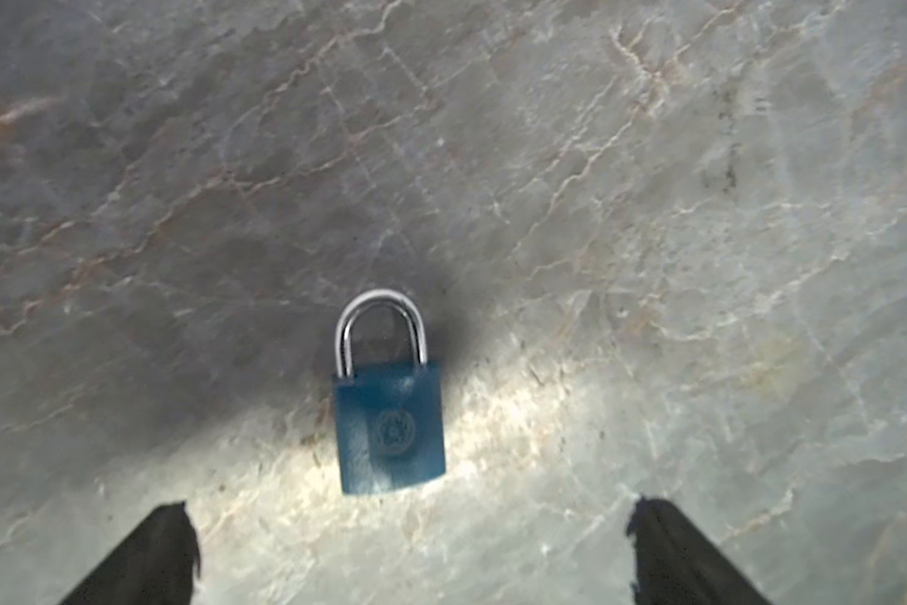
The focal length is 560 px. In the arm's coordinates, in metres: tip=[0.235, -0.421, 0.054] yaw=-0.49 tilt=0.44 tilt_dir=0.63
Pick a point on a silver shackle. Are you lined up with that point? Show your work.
Silver shackle: pixel (378, 299)
Spot straight below the gripper: (370, 458)
Offset right in the picture ≈ 0.002 m
Offset up in the picture ≈ 0.032 m
Picture right, in the arm's axes = (cos(yaw), sin(yaw)) = (cos(-0.49), sin(-0.49)) = (0.882, -0.471)
Picture up, in the arm's axes = (-sin(yaw), cos(yaw)) = (0.471, 0.882)
Move = offset right × picture right + offset up × picture up = 0.002 × (0.882, -0.471) + 0.032 × (0.471, 0.882) = (0.017, 0.027) m
Target = tip + move = (0.235, -0.421) + (0.017, 0.027) = (0.252, -0.394) m
Length of the move = √(0.017² + 0.027²) = 0.032 m
Lined up (within 0.02 m)? 0.032 ≥ 0.02, so no
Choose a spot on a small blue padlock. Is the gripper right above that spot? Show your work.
Small blue padlock: pixel (389, 399)
Spot straight below the gripper: (370, 458)
Offset right in the picture ≈ 0.004 m
Offset up in the picture ≈ 0.012 m
Picture right, in the arm's axes = (cos(yaw), sin(yaw)) = (cos(-0.49), sin(-0.49)) = (0.882, -0.471)
Picture up, in the arm's axes = (-sin(yaw), cos(yaw)) = (0.471, 0.882)
Move = offset right × picture right + offset up × picture up = 0.004 × (0.882, -0.471) + 0.012 × (0.471, 0.882) = (0.009, 0.009) m
Target = tip + move = (0.235, -0.421) + (0.009, 0.009) = (0.244, -0.412) m
Length of the move = √(0.009² + 0.009²) = 0.013 m
Lined up (within 0.02 m)? 0.013 < 0.02, so yes
